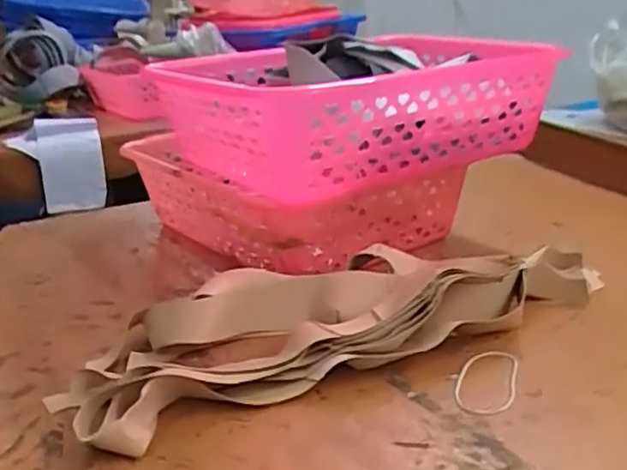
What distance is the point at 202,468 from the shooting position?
47.7 cm

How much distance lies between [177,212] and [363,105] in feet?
1.247

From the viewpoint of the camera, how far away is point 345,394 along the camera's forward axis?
1.811 feet

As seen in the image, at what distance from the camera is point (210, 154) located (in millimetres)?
767

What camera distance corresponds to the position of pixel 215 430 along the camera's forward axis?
1.683 feet

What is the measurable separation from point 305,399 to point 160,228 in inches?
18.36

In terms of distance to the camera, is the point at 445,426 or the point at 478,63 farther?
the point at 478,63

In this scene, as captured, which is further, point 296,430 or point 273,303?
point 273,303

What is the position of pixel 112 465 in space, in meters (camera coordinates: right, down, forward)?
(-0.146, 0.167, 0.484)

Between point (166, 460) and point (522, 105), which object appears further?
point (522, 105)

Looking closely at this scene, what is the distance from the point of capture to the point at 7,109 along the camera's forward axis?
1.530 m

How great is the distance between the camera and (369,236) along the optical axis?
762mm

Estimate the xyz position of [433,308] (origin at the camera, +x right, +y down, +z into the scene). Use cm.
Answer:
(10.5, 6.4, 58.5)

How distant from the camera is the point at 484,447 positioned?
0.482m

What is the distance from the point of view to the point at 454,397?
21.18 inches

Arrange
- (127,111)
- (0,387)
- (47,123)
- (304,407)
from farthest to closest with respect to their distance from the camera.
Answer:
1. (127,111)
2. (47,123)
3. (0,387)
4. (304,407)

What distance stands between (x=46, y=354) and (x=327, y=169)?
31.8cm

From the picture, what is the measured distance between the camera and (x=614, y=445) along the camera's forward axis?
0.461 m

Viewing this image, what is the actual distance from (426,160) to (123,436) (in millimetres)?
395

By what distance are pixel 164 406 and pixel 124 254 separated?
1.205 feet

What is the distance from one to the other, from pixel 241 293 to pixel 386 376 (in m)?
0.159

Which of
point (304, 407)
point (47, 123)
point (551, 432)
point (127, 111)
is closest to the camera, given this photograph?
point (551, 432)

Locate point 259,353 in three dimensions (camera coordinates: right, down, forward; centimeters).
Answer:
(-5.1, 11.1, 62.6)
